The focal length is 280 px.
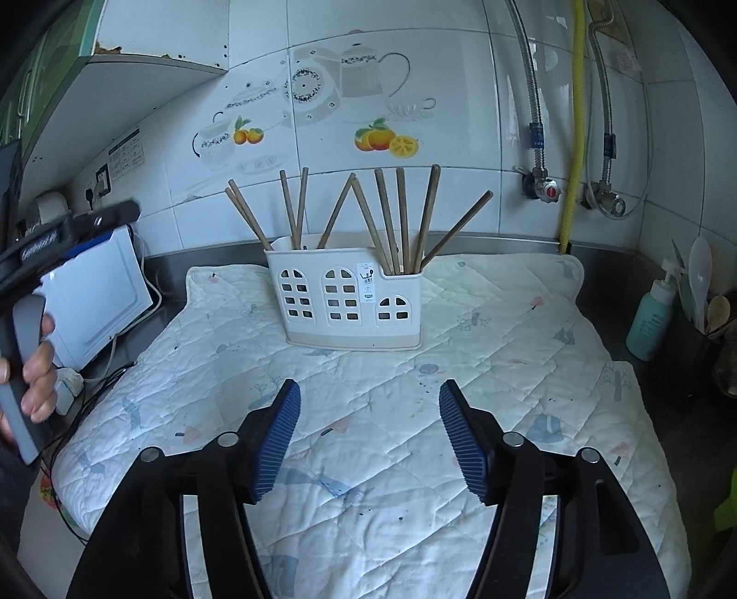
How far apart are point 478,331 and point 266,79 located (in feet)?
1.787

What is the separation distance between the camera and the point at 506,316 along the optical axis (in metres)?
0.415

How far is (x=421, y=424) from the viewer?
268mm

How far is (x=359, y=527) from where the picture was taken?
0.590 ft

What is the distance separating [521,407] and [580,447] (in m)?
0.085

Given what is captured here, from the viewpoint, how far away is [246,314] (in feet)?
1.595

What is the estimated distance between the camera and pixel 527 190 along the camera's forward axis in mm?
373

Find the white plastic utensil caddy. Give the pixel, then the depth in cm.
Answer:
[353, 300], 34.3 cm

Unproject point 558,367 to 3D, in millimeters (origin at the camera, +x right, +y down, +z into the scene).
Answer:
(248, 70, 304)

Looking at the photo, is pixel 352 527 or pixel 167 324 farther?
pixel 167 324

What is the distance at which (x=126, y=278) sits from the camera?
1.532 feet

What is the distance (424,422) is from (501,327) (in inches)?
8.21

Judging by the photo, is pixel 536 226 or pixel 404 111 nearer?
pixel 404 111

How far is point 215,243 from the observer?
530 millimetres

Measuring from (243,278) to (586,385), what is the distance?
590 mm

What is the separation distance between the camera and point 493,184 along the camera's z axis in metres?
0.389

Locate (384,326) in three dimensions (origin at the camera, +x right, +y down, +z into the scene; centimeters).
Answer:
(2.1, 1.6, 35.9)

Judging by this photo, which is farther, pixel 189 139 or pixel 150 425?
pixel 189 139
